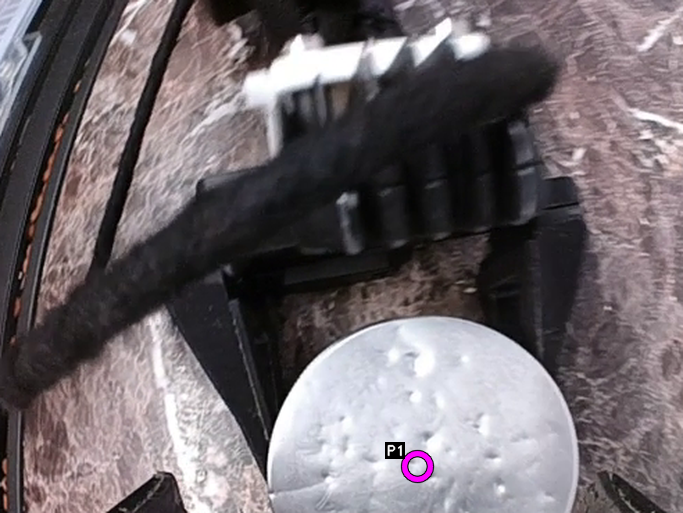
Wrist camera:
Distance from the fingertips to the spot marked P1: 2 centimetres.
